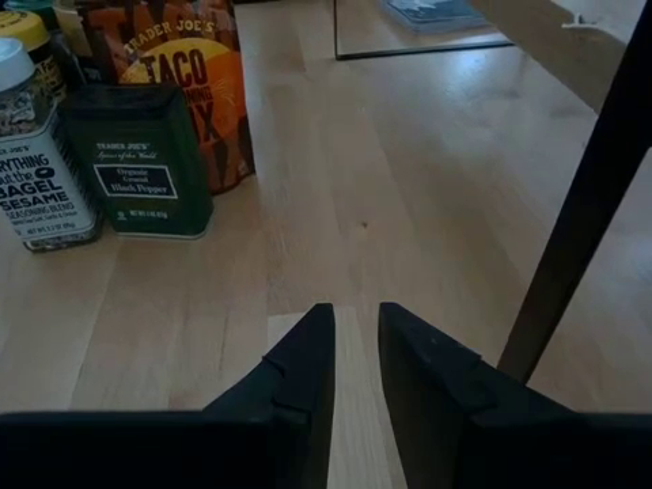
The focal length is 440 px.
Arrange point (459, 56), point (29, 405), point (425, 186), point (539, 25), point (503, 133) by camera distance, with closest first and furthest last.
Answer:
point (539, 25) → point (29, 405) → point (425, 186) → point (503, 133) → point (459, 56)

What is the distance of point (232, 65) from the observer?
0.838 feet

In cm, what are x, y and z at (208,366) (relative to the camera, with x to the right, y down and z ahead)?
(-5.4, 5.5, 19.9)

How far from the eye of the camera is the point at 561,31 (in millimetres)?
83

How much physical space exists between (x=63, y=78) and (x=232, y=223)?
133mm

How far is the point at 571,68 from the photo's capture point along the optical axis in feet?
0.270

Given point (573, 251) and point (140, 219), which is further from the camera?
point (140, 219)

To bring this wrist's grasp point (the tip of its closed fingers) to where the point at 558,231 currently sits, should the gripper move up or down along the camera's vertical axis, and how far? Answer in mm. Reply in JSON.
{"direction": "up", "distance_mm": 21}

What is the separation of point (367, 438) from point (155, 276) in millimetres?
142

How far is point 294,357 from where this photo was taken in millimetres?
74

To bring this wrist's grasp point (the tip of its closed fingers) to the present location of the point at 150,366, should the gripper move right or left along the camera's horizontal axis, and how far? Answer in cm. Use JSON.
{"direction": "left", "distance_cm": 8.9}

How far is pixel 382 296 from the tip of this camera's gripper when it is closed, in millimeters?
117

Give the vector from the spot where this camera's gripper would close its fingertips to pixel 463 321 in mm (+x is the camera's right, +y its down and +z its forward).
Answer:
(58, 18, 103)

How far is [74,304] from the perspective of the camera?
0.228 m

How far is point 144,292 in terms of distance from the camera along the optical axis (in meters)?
0.232

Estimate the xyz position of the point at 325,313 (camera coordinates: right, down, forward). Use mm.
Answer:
(0, 15, 97)

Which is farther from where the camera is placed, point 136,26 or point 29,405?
point 136,26

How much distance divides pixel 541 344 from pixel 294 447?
8.1 cm

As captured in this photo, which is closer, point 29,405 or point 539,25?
point 539,25

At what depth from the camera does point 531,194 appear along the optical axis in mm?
281

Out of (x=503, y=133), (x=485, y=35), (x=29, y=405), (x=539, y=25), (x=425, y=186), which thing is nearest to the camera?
(x=539, y=25)

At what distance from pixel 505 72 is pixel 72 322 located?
0.406 meters

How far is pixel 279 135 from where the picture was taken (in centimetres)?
34.5

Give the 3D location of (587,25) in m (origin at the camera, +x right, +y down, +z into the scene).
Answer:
(0.045, -0.038, 0.076)

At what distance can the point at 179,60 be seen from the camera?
0.805ft

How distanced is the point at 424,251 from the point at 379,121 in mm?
149

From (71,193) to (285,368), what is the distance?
8.60 inches
